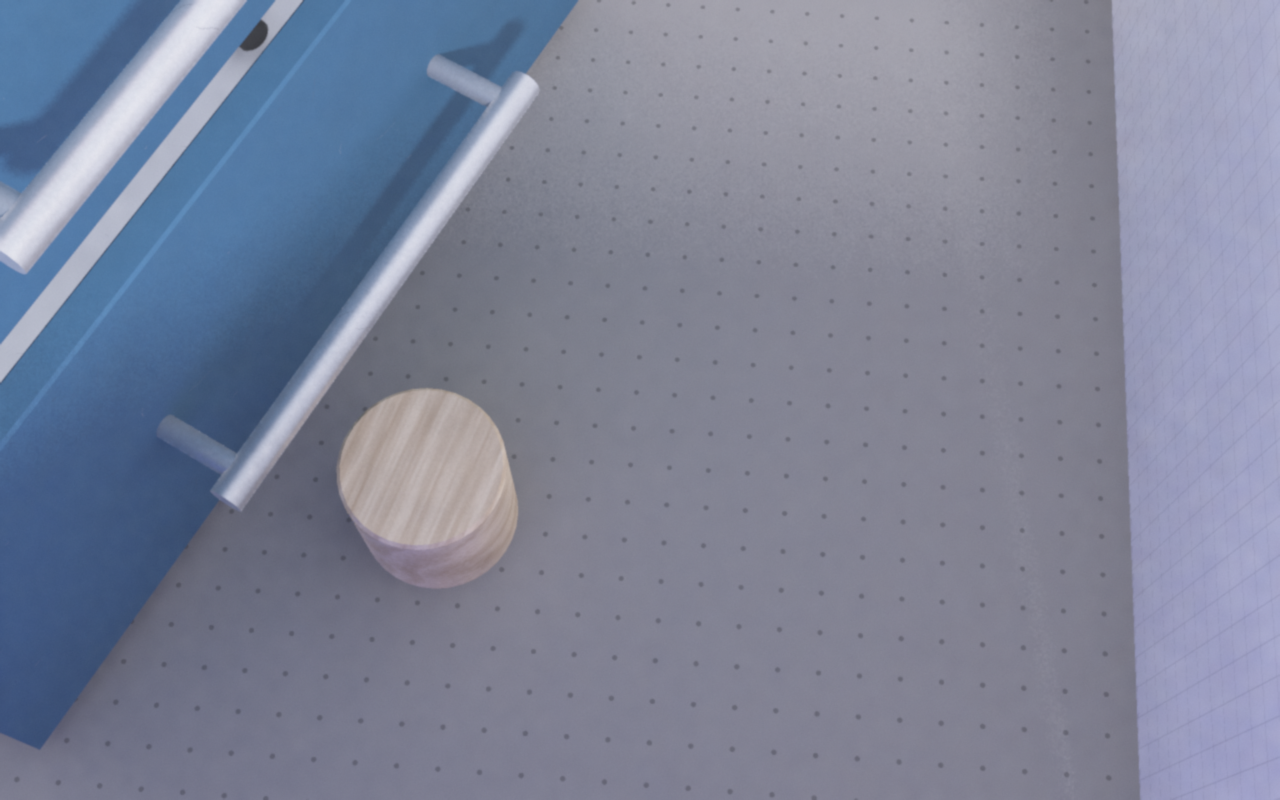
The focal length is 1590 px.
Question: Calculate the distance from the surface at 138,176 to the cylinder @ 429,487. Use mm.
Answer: 185 millimeters

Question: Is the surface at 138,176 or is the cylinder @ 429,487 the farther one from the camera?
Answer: the surface at 138,176

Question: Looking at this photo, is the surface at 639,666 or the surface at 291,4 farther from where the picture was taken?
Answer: the surface at 291,4

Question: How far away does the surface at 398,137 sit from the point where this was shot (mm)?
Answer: 534 millimeters

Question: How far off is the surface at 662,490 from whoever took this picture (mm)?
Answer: 563 millimeters

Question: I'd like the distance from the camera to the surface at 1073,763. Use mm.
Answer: 529 millimeters

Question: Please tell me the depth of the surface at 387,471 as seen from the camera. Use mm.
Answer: 511 millimeters

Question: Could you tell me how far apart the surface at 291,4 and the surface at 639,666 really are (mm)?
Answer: 292 millimeters

